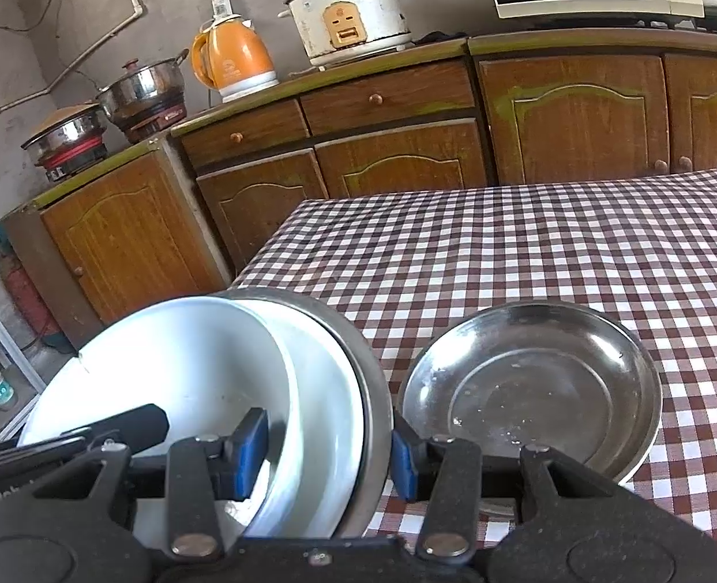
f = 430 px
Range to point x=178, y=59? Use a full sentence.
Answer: Point x=178, y=59 lies at roughly 112.9 centimeters from the camera.
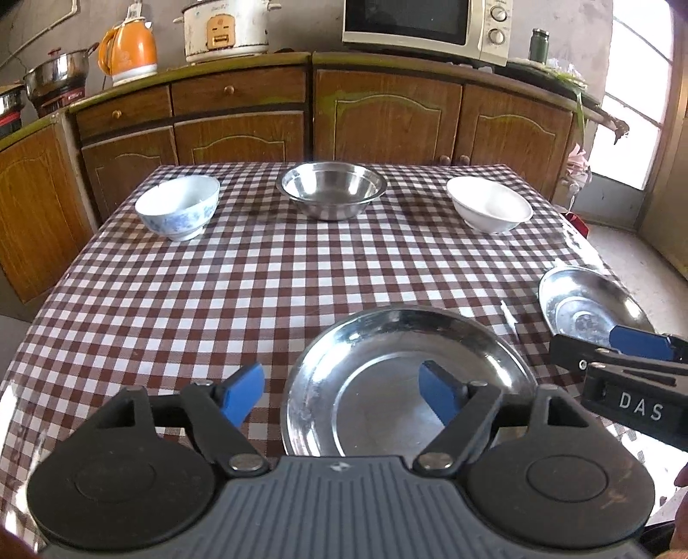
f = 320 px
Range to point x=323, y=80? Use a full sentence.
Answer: Point x=323, y=80 lies at roughly 65.2 centimeters from the camera.
